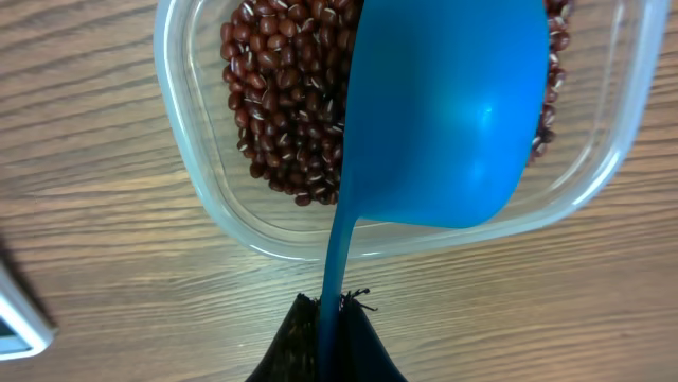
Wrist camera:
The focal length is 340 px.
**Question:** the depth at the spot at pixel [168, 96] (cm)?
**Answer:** 10.5 centimeters from the camera.

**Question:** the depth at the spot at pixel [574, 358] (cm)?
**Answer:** 28.6 centimeters from the camera.

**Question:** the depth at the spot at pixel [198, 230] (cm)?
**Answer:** 21.1 centimeters from the camera.

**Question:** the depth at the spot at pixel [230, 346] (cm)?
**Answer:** 25.5 centimeters from the camera.

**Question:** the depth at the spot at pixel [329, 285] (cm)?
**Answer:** 7.9 centimeters from the camera.

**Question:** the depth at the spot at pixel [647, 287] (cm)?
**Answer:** 25.5 centimeters from the camera.

